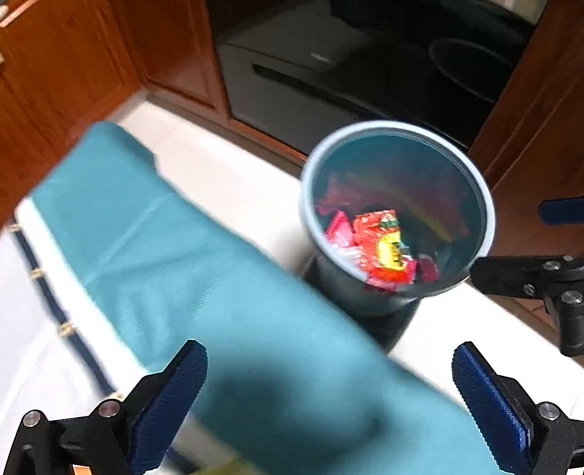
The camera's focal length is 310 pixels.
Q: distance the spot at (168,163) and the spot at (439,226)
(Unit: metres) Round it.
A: 0.82 metres.
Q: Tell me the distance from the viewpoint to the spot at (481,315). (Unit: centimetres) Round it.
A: 66 centimetres.
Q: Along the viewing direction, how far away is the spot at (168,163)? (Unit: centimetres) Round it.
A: 93 centimetres.
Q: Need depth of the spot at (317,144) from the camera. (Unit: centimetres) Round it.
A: 70 centimetres.
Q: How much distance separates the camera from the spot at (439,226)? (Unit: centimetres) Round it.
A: 46 centimetres.
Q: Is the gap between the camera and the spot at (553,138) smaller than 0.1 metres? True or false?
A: False.
